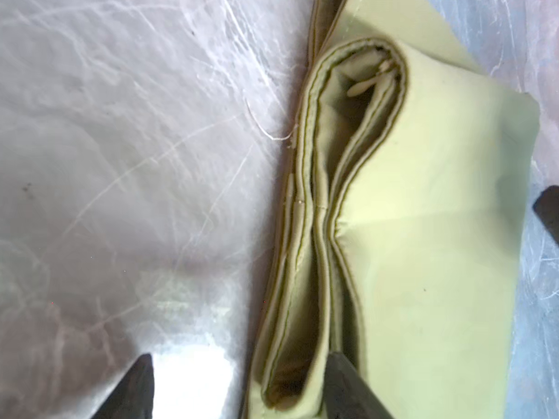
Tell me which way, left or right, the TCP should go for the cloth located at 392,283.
right

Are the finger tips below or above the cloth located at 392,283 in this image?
below

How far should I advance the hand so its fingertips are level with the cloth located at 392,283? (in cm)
5.1 cm

